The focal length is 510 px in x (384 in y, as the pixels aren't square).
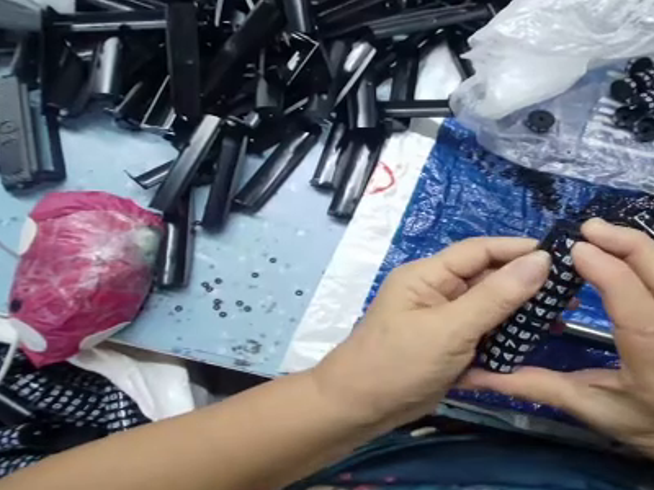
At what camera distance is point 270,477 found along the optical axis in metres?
0.237

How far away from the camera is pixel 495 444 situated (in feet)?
1.032

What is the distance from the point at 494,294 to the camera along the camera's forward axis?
20.7 cm

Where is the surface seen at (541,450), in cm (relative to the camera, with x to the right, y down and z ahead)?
(13.6, 17.2, 30.4)

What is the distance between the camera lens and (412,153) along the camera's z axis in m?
0.374

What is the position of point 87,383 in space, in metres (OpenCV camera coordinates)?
(-0.188, 0.152, 0.491)

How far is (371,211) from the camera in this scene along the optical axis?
14.60 inches

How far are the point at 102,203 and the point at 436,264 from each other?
255 mm

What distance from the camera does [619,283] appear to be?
17.7 cm

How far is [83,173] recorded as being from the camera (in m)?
0.454

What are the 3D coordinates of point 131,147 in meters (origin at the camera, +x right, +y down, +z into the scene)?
(-0.146, -0.103, 0.450)

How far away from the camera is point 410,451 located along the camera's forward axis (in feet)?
1.056

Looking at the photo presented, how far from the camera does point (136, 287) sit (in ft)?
1.241
